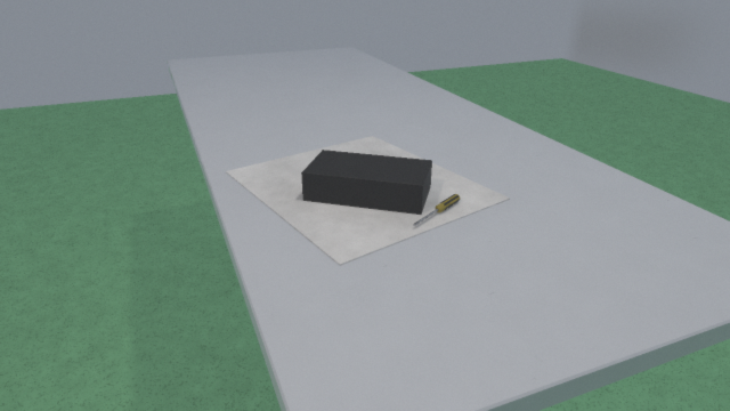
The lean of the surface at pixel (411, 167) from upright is 90°.
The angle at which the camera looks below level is 27°.
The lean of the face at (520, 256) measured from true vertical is 90°.
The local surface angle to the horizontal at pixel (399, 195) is 90°.
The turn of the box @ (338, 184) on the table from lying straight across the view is 14°.
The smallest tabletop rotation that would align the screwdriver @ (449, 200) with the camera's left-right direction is 50°.
